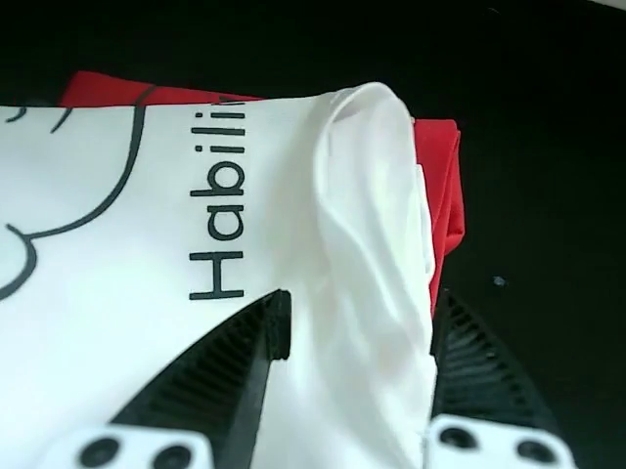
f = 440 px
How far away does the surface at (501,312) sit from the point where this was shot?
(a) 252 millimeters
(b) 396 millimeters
(a)

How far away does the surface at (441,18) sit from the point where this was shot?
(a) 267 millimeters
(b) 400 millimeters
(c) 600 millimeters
(a)

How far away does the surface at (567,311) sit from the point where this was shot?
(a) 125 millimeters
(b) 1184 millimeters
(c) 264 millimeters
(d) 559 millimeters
(c)

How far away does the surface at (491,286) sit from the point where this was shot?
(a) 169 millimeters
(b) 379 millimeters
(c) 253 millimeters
(c)

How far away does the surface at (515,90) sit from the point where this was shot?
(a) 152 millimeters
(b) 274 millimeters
(b)

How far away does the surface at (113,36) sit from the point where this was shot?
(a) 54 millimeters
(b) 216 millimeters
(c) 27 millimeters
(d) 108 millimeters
(b)

